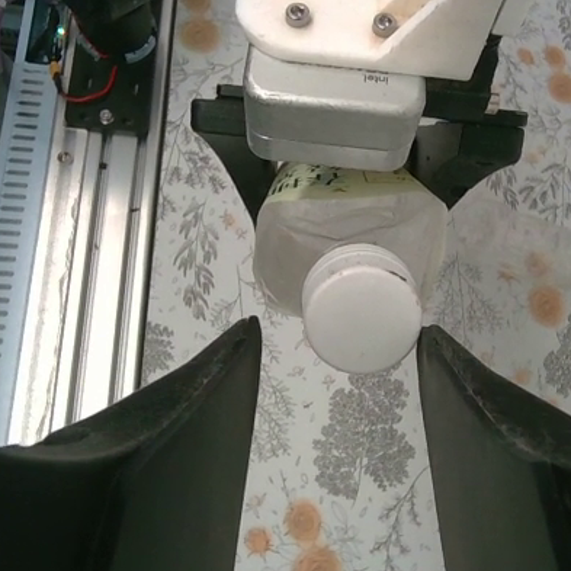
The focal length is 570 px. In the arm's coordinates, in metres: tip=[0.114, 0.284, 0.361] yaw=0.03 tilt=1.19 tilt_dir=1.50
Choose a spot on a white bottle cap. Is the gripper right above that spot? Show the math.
White bottle cap: at (362, 308)
Where the gripper would land: (337, 335)
Gap right in the image ≈ 0.003 m
Gap up in the image ≈ 0.004 m
Image right, in the arm's axes = (cos(yaw), sin(yaw)) = (cos(0.03), sin(0.03)) = (1.000, 0.030)
Image up, in the arm's axes = (-sin(yaw), cos(yaw)) = (-0.030, 1.000)
Move = gap right × image right + gap up × image up = 0.003 × (1.000, 0.030) + 0.004 × (-0.030, 1.000) = (0.003, 0.004) m
Goal = tip + move = (0.114, 0.284) + (0.003, 0.004) = (0.117, 0.288) m
Distance to move = √(0.003² + 0.004²) = 0.005 m
Lined up (within 0.02 m)? 0.005 < 0.02, so yes
